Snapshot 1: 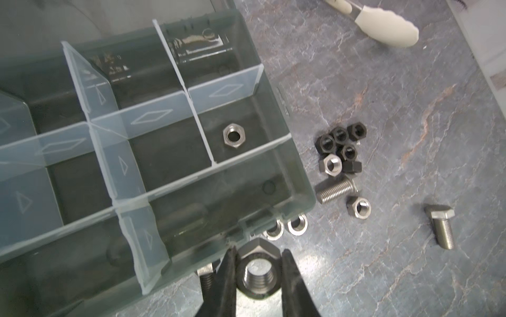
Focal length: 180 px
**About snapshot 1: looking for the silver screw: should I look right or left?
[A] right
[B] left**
A

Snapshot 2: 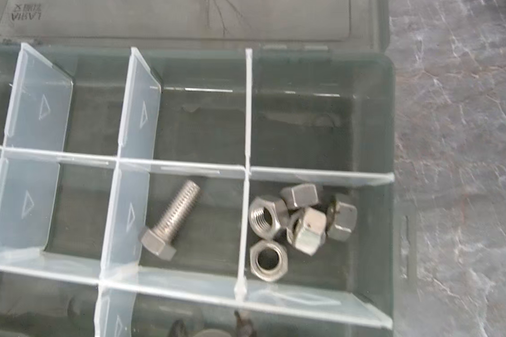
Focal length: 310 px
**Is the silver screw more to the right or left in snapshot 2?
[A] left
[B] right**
A

